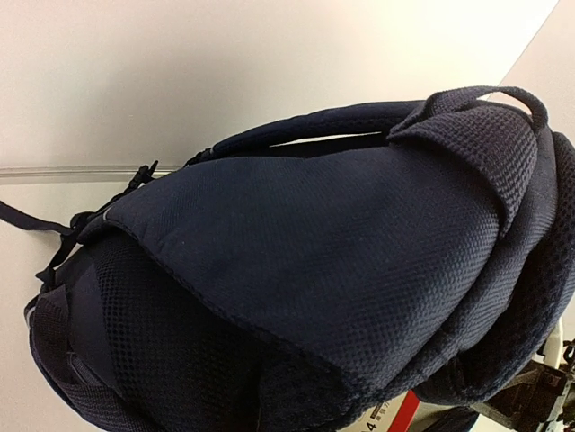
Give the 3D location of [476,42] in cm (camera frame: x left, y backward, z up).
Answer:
(-42.2, -49.4, 35.9)

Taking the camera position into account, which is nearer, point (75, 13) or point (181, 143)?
point (75, 13)

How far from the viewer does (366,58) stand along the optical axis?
18.31 inches

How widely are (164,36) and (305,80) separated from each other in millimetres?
233

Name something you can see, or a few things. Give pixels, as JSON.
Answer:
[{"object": "mesh back panel", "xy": [171, 328]}]

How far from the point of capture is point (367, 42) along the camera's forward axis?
44.0cm

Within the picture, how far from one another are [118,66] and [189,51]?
9.9cm

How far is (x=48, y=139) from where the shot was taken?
36.8 cm

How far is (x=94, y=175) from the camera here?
16.73 inches

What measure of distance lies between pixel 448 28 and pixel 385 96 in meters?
0.194

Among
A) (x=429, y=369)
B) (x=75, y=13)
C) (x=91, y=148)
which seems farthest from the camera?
(x=91, y=148)

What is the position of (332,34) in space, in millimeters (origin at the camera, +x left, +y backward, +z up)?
(-81, -411, 268)

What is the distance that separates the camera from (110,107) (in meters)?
0.380

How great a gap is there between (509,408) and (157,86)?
55.6cm

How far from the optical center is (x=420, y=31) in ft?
1.458

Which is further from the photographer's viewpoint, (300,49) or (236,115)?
(236,115)

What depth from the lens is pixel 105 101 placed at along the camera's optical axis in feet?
1.211

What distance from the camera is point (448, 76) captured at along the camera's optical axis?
0.560 metres
